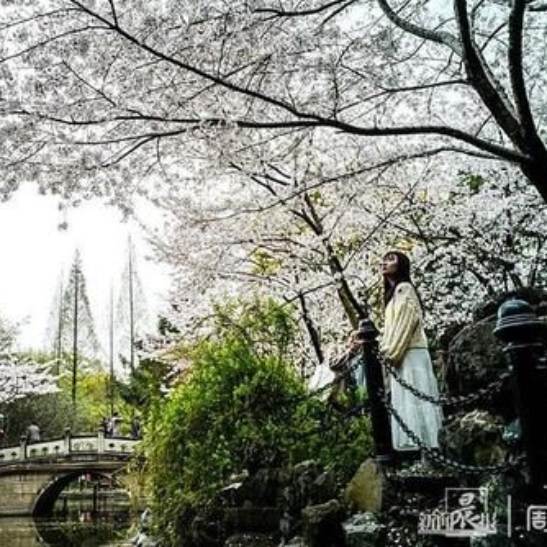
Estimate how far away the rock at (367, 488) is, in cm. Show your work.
Edges: (369, 457), (369, 512)
Physical size ≈ 36.7 cm
Apparent size = 512 - 457 = 55 px
Focal length ≈ 690 px
Distance from the camera = focal length · physical size / apparent size = 690 · 36.7 / 55 = 460.4 cm
